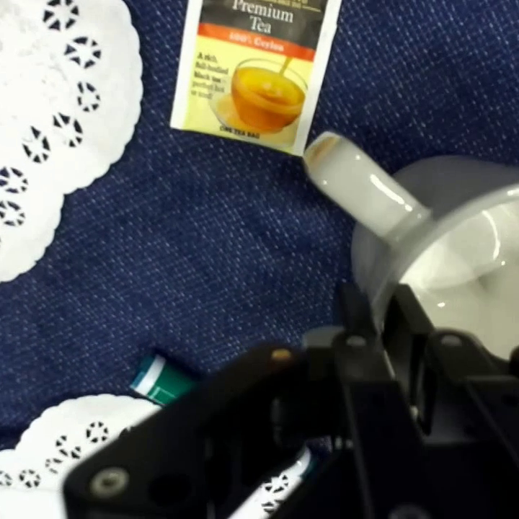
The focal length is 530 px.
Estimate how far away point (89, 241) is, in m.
0.241
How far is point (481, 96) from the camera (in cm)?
21.9
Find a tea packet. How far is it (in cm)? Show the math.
Location: (256, 42)
Edges: (182, 50), (322, 78)
Size in pixels = sqrt((322 - 182)**2 + (78 - 50)**2) = 143 px
Real size ~ 5.8 cm
Depth = focal length * real size / size in pixels = 530 * 5.8 / 143 = 21.5 cm
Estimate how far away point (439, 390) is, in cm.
11.6
